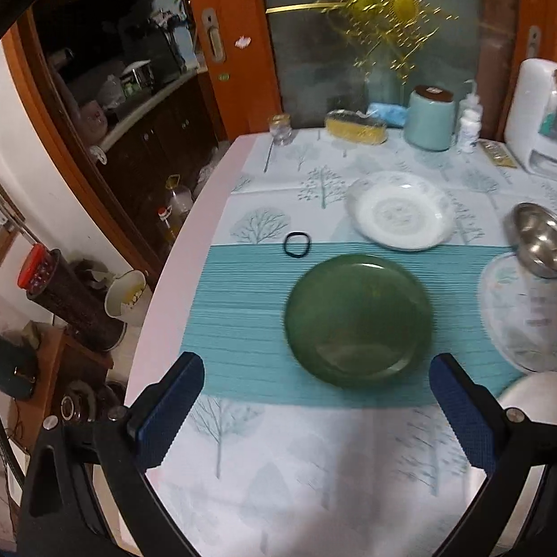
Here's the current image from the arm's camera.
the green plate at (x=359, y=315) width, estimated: 17.6 centimeters.
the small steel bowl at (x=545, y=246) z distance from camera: 34.9 centimeters.
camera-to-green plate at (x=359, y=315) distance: 32.3 centimeters.
